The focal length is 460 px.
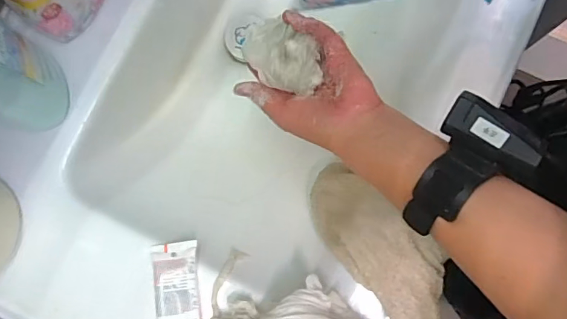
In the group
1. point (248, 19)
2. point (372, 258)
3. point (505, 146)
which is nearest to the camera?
point (505, 146)

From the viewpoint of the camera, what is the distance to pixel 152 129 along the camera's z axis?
1.895 feet

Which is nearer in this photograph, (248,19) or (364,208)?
(364,208)

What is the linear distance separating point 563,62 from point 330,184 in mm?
987

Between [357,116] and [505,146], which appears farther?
[357,116]

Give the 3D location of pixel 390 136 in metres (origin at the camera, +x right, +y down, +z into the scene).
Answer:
(0.085, -0.018, 0.370)

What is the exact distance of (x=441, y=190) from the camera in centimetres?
33.7

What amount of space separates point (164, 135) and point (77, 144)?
0.420 ft

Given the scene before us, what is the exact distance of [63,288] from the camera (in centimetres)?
45.6

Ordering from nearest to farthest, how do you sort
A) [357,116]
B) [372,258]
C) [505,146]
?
[505,146] → [357,116] → [372,258]

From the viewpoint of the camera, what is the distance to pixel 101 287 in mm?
464

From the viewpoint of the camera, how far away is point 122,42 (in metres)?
0.496

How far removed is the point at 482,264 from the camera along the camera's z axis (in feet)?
1.055

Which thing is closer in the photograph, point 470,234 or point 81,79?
point 470,234

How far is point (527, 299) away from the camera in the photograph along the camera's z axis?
0.304 metres

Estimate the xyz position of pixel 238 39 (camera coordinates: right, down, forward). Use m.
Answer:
(-0.062, -0.164, 0.627)

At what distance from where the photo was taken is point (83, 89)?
1.587 feet

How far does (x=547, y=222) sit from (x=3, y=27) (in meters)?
0.438

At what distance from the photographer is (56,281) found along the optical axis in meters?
0.456

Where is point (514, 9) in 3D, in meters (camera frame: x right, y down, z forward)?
(0.241, -0.158, 0.485)

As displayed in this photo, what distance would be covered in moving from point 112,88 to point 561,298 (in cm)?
44.2

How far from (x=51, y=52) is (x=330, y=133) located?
310 millimetres
